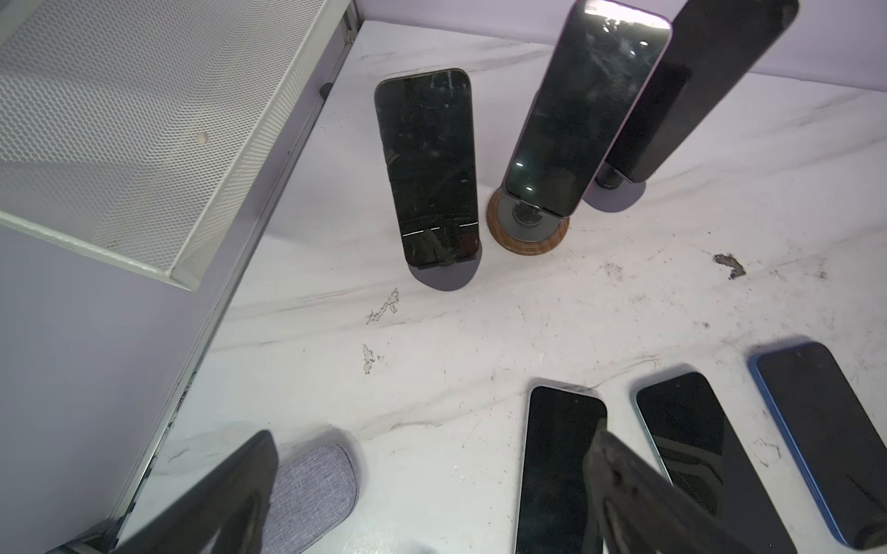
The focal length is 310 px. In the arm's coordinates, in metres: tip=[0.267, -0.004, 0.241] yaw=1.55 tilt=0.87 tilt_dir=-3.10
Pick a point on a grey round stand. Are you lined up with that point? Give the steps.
Grey round stand: pixel (444, 278)
Where the gripper would land if lowered straight down: (451, 425)
Gap right in the image: about -0.004 m
Gap up in the image: about 0.141 m
Image right, in the arm's axes = (cos(yaw), sin(yaw)) = (cos(1.55), sin(1.55)) = (0.021, 1.000)
Image up, in the arm's axes = (-sin(yaw), cos(yaw)) = (-1.000, 0.021)
Move = gap right * image right + gap up * image up = -0.004 * (0.021, 1.000) + 0.141 * (-1.000, 0.021) = (-0.141, -0.001) m
Target = tip + move = (0.267, -0.004) + (-0.141, -0.001) = (0.126, -0.005) m
Length of the move = sqrt((-0.141)^2 + (-0.001)^2) = 0.141 m
Lined up (within 0.02 m)? 0.141 >= 0.02, so no
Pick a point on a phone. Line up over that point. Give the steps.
Phone: pixel (428, 163)
Where the gripper would land if lowered straight down: (451, 425)
Gap right in the image: about -0.011 m
Gap up in the image: about 0.182 m
Image right, in the arm's axes = (cos(yaw), sin(yaw)) = (cos(1.55), sin(1.55)) = (0.021, 1.000)
Image up, in the arm's axes = (-sin(yaw), cos(yaw)) = (-1.000, 0.021)
Move = gap right * image right + gap up * image up = -0.011 * (0.021, 1.000) + 0.182 * (-1.000, 0.021) = (-0.182, -0.007) m
Target = tip + move = (0.267, -0.004) + (-0.182, -0.007) = (0.085, -0.011) m
Length of the move = sqrt((-0.182)^2 + (-0.007)^2) = 0.182 m
Lined up to begin with (within 0.02 m)? 0.182 >= 0.02, so no
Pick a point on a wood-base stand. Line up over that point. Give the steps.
Wood-base stand: pixel (528, 234)
Where the gripper would land if lowered straight down: (451, 425)
Gap right in the image: about 0.091 m
Gap up in the image: about 0.182 m
Image right, in the arm's axes = (cos(yaw), sin(yaw)) = (cos(1.55), sin(1.55)) = (0.021, 1.000)
Image up, in the arm's axes = (-sin(yaw), cos(yaw)) = (-1.000, 0.021)
Move = gap right * image right + gap up * image up = 0.091 * (0.021, 1.000) + 0.182 * (-1.000, 0.021) = (-0.180, 0.095) m
Target = tip + move = (0.267, -0.004) + (-0.180, 0.095) = (0.087, 0.091) m
Length of the move = sqrt((-0.180)^2 + 0.095^2) = 0.204 m
Lined up to begin with (within 0.02 m)? 0.204 >= 0.02, so no
